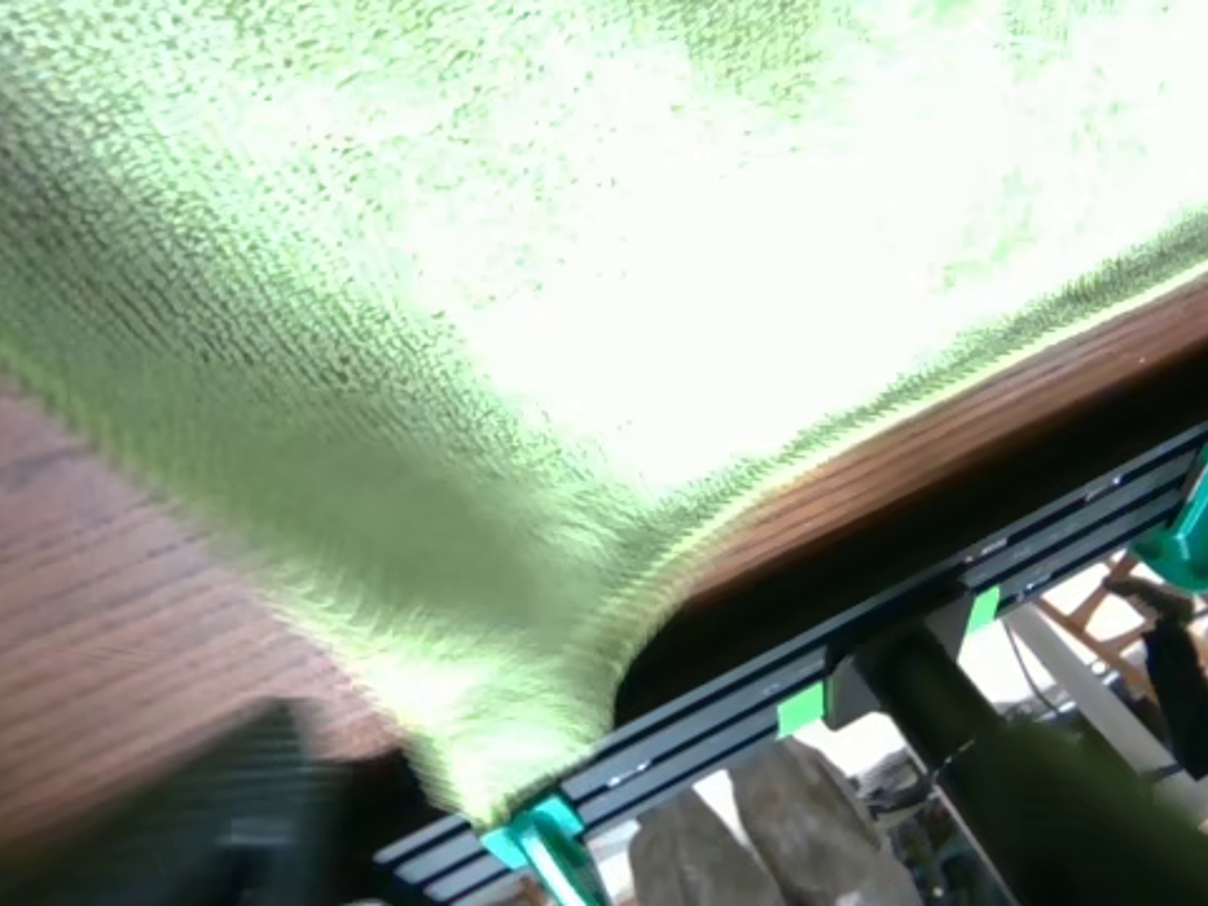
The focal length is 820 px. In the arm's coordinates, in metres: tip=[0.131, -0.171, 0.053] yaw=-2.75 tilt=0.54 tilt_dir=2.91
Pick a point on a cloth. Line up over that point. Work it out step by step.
Cloth: pixel (469, 275)
Where the gripper would land: (460, 407)
Offset right in the image ≈ 0.005 m
Offset up in the image ≈ 0.025 m
Image right, in the arm's axes = (cos(yaw), sin(yaw)) = (cos(-2.75), sin(-2.75)) = (-0.924, -0.382)
Image up, in the arm's axes = (-sin(yaw), cos(yaw)) = (0.382, -0.924)
Move = offset right * image right + offset up * image up = 0.005 * (-0.924, -0.382) + 0.025 * (0.382, -0.924) = (0.005, -0.025) m
New position = tip + move = (0.131, -0.171) + (0.005, -0.025) = (0.136, -0.196) m
Length of the move = sqrt(0.005^2 + (-0.025)^2) = 0.025 m
Lined up to begin with (within 0.02 m)? 0.025 >= 0.02, so no
